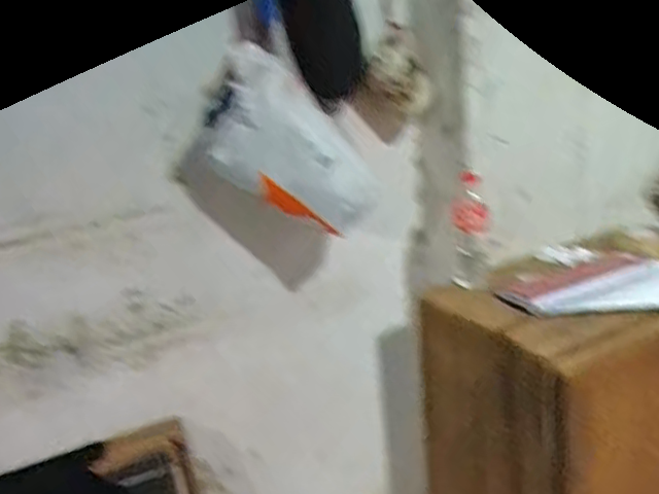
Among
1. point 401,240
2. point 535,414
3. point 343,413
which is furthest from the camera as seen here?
point 343,413

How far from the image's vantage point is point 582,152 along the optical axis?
1.369m

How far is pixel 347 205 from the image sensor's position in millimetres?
1276

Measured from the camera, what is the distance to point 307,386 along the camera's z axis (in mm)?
1556

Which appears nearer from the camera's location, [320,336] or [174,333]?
[174,333]

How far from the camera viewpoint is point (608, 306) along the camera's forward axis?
1.159m

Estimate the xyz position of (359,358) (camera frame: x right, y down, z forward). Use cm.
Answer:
(7.4, 27.2, 159.8)

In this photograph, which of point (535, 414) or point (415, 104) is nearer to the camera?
point (535, 414)

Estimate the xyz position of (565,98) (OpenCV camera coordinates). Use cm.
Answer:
(47.3, -29.8, 131.1)

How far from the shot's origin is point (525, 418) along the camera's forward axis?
118.2 centimetres

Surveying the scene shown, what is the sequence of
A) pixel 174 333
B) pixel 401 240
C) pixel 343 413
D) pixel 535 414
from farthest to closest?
pixel 343 413
pixel 401 240
pixel 174 333
pixel 535 414

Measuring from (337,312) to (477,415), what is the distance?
0.388 metres

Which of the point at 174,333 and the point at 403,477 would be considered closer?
the point at 174,333

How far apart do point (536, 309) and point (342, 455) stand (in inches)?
27.19

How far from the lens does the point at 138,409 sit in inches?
52.03

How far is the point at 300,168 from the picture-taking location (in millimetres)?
1201

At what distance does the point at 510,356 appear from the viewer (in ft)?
3.825

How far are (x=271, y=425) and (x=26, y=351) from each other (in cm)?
61.0

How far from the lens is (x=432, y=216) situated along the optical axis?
148.0 centimetres

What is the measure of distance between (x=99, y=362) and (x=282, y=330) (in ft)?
1.356

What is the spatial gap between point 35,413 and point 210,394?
361 mm

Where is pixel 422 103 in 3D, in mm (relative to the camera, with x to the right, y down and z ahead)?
(190, -293, 1335)

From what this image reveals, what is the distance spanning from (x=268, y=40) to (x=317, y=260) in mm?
484
